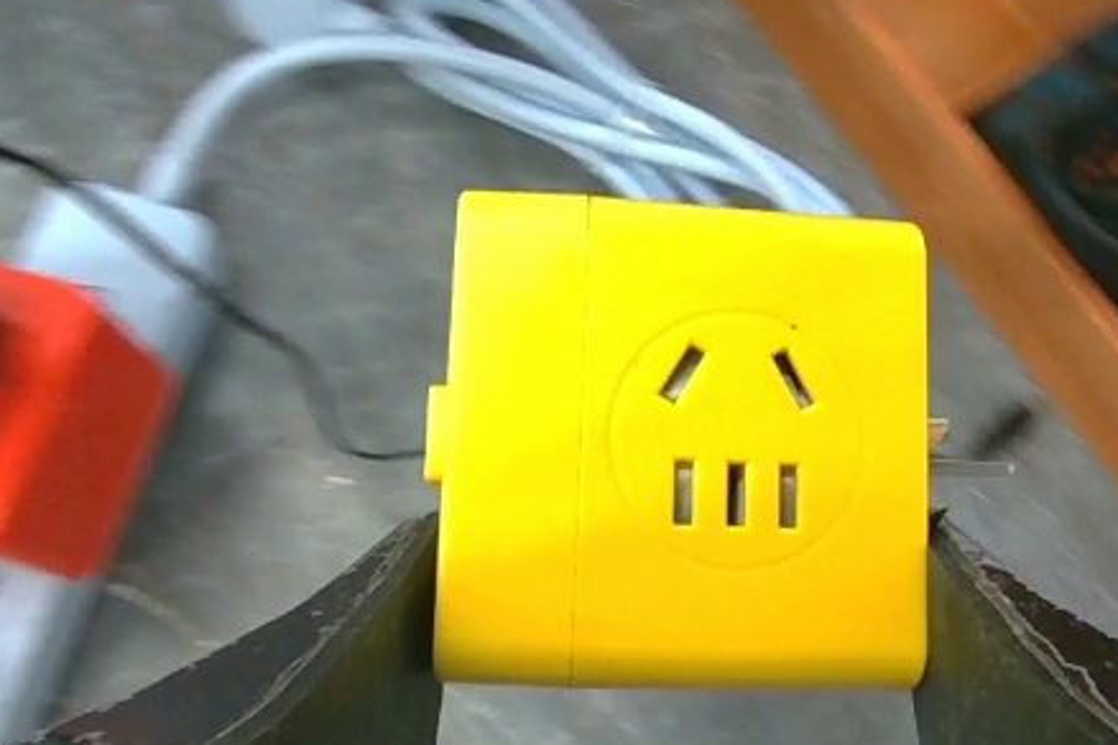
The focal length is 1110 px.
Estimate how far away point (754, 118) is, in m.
0.370
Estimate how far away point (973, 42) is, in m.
0.386
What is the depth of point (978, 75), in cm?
38.2
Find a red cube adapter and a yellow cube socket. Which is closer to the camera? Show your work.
Red cube adapter: pixel (19, 496), depth ≈ 22.7 cm
Yellow cube socket: pixel (672, 465), depth ≈ 12.8 cm
Compare the depths: 12.8 < 22.7
Closer: yellow cube socket
